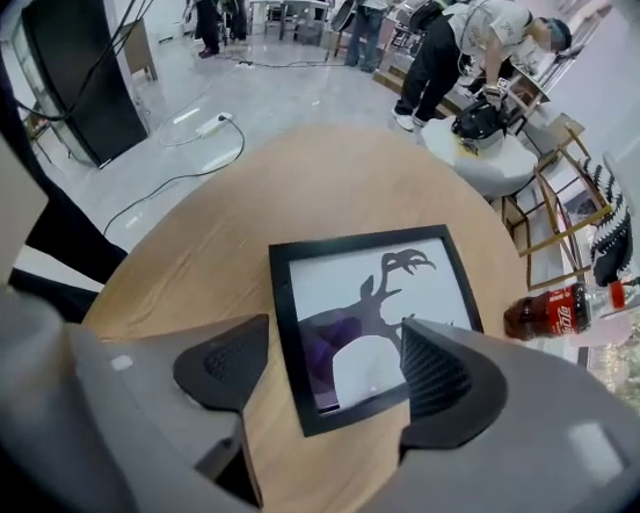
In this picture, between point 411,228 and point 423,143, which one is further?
point 423,143

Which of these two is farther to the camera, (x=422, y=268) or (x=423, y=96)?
(x=423, y=96)

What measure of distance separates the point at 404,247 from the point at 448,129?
56.99 inches

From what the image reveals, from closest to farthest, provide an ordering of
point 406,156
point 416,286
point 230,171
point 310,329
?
point 310,329
point 416,286
point 230,171
point 406,156

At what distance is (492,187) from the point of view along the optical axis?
68.0 cm

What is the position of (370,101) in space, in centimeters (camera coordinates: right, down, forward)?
(42.5, -136.0, 115.6)

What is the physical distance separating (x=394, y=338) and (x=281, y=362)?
0.318ft

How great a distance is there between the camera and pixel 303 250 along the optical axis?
0.503ft

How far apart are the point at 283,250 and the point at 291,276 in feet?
0.080

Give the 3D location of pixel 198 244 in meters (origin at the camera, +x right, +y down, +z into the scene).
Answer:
(-0.117, -0.009, 0.152)

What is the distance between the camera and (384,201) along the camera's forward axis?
0.196 meters

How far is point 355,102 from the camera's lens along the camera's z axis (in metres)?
1.100

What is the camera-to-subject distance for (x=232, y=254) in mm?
155

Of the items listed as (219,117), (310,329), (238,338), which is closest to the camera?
(238,338)

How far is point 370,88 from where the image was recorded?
126.9 cm

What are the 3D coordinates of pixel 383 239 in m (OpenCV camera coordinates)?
(0.063, -0.016, 0.167)

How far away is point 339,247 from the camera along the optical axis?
6.24 inches

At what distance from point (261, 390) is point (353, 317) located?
0.097m

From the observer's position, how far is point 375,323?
14.2cm

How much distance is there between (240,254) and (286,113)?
3.949ft

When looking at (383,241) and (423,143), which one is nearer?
(383,241)

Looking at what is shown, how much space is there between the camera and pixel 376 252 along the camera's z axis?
6.37 inches

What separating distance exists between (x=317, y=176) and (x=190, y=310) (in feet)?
0.619
